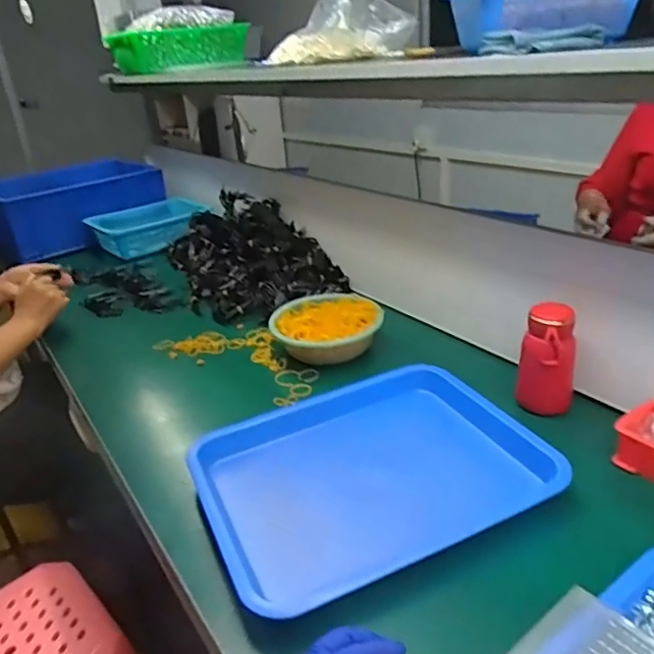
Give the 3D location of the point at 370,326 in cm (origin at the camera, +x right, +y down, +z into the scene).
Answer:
(7.1, -0.1, 92.8)

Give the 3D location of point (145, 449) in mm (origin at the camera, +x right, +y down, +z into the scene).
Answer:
(-409, 276, 1282)

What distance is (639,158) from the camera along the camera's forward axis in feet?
4.280

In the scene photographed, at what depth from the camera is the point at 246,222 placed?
4.338 ft

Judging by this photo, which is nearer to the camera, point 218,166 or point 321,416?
point 321,416

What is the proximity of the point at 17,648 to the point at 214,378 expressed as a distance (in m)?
0.626

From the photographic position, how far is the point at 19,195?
1.634 m

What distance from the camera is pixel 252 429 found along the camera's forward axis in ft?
2.535

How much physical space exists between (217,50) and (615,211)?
1.121m

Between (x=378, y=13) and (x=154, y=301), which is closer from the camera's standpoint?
(x=378, y=13)

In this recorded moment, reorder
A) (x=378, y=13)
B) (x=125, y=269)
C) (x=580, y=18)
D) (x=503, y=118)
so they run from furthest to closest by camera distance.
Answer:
1. (x=503, y=118)
2. (x=125, y=269)
3. (x=378, y=13)
4. (x=580, y=18)

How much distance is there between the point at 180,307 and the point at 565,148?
7.044 ft

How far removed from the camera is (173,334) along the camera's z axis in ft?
3.971

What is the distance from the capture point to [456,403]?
2.500 ft

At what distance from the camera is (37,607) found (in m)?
0.987

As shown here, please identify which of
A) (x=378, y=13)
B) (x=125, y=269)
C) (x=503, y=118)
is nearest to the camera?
(x=378, y=13)

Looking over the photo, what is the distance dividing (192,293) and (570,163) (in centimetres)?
212.7

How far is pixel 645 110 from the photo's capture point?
1.274m

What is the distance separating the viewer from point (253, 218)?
1.337 m

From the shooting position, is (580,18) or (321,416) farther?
(321,416)

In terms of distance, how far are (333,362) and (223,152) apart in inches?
48.21

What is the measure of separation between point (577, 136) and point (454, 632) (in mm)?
2562

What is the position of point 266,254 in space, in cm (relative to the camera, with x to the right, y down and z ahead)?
(-12.8, -15.3, 120.6)
